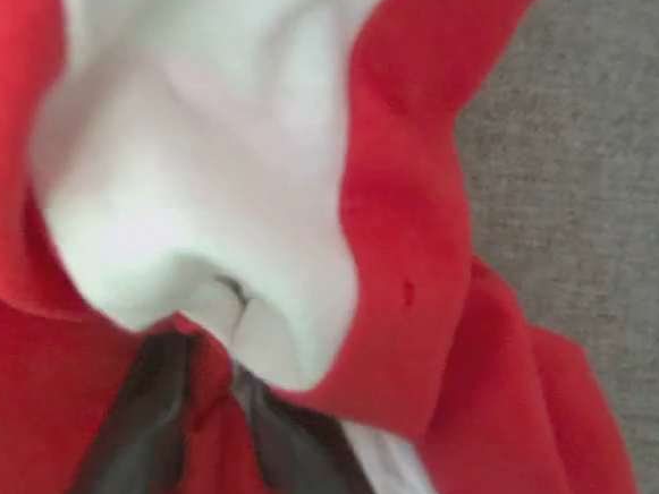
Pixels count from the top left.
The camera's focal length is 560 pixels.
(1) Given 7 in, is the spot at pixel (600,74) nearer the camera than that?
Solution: Yes.
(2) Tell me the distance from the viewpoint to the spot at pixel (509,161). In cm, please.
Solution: Depth: 10.4 cm.
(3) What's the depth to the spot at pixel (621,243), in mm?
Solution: Estimated at 106 mm.
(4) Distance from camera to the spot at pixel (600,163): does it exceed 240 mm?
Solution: No.
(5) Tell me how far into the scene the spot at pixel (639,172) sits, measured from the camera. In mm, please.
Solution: The spot at pixel (639,172) sits about 105 mm away.
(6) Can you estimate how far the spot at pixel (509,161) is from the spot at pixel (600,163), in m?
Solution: Estimated: 0.015 m.
